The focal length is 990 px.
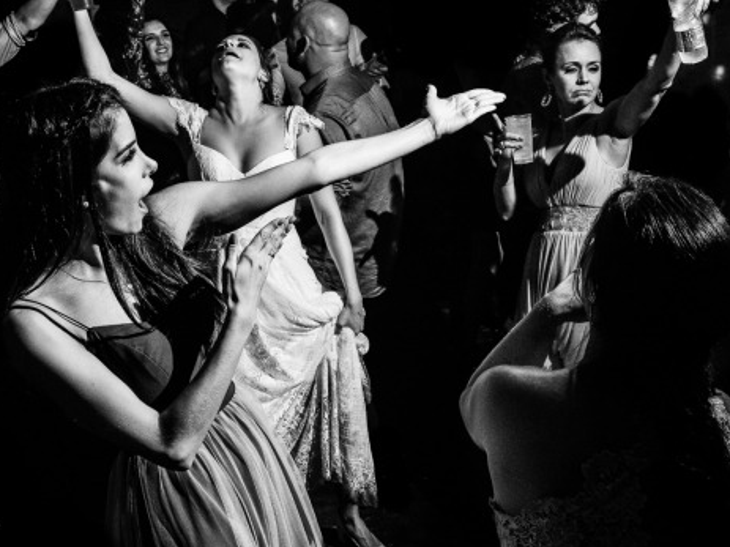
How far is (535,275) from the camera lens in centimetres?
322

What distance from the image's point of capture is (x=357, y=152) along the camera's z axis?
2.10 meters

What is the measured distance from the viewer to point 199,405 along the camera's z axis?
5.50 ft

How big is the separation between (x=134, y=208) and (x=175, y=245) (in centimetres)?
17

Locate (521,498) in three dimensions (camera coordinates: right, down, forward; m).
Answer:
(0.26, 0.37, 1.60)

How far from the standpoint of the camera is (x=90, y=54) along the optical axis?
10.1 feet

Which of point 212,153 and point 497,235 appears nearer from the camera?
point 212,153

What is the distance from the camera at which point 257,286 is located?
66.3 inches

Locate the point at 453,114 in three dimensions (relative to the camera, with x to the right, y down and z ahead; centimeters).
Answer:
(19, -34, 213)

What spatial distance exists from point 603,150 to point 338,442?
124cm

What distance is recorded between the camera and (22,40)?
3737 millimetres

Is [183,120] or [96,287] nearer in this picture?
[96,287]

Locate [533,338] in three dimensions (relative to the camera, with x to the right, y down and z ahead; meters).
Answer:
(0.29, 0.11, 1.68)

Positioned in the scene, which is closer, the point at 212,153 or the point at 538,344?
the point at 538,344

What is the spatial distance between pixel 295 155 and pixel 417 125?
1033mm

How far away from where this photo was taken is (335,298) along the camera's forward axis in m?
3.05

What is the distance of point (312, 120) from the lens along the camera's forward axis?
10.3 ft

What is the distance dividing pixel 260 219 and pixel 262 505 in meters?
1.36

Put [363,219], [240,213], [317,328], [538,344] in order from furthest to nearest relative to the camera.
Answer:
[363,219]
[317,328]
[240,213]
[538,344]

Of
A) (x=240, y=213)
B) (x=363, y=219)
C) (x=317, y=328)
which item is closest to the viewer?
(x=240, y=213)

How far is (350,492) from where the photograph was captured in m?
3.05

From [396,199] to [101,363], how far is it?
2.36 metres

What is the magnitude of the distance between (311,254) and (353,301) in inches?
24.2
